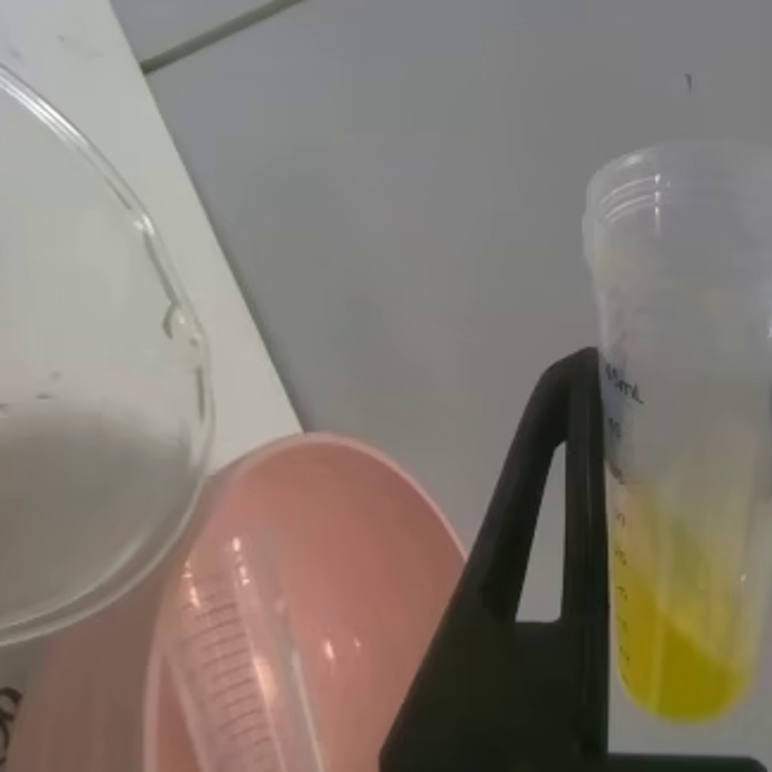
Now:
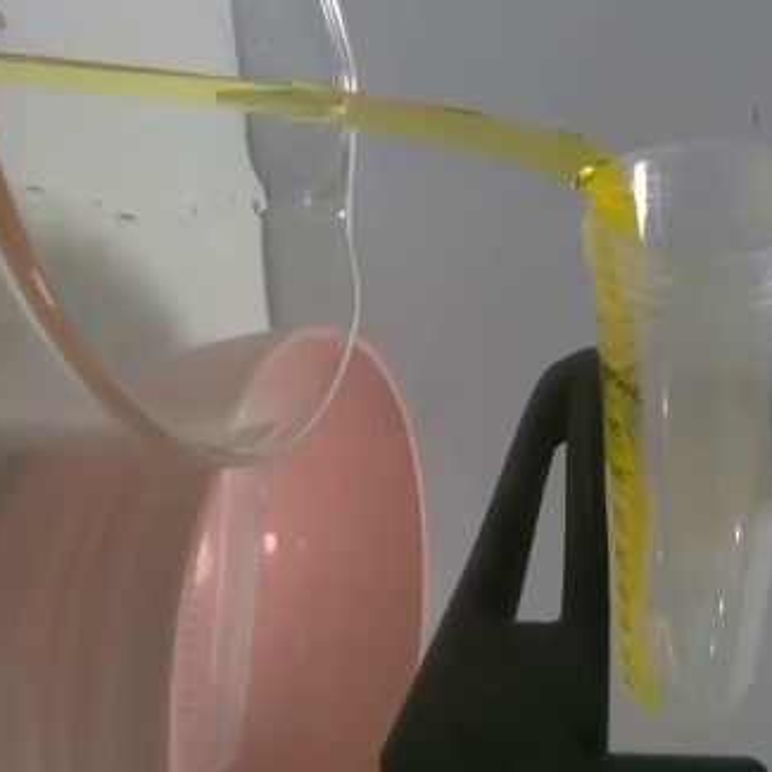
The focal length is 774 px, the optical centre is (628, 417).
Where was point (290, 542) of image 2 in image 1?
[347, 643]
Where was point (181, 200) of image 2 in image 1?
[173, 356]
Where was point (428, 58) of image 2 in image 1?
[358, 149]
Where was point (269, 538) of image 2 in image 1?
[326, 644]
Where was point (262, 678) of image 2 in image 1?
out of view
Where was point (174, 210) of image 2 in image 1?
[168, 367]
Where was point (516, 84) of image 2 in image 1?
[443, 144]
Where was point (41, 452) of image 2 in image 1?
[44, 634]
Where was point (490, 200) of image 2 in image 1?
[456, 262]
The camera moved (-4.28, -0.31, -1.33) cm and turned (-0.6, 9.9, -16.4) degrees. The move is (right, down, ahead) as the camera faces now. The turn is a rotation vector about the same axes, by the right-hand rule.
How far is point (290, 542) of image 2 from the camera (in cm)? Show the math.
In image 1: (347, 643)
Lens distortion: small
Corrected for the turn = (347, 643) rotated by (0.6, -9.9, 16.4) degrees = (128, 538)
Disparity in x = 128 − 290 = -162 px
Pixels from centre = 128 − 628 = -500 px
Depth = (focal length × move right − pixels from centre × move ahead) ÷ disparity = (774 × (-4.28) − (-500) × (-1.33)) ÷ (-162) = (-3312.72 − 665) ÷ (-162) = -3977.72 ÷ (-162) = 24.6 cm
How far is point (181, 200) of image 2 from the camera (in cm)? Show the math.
In image 1: (173, 356)
Lens distortion: small
Corrected for the turn = (173, 356) rotated by (0.6, -9.9, 16.4) degrees = (15, 177)
Disparity in x = 15 − 181 = -166 px
Pixels from centre = 15 − 628 = -613 px
Depth = (focal length × move right − pixels from centre × move ahead) ÷ disparity = (774 × (-4.28) − (-613) × (-1.33)) ÷ (-166) = (-3312.72 − 815.29) ÷ (-166) = -4128.01 ÷ (-166) = 24.9 cm
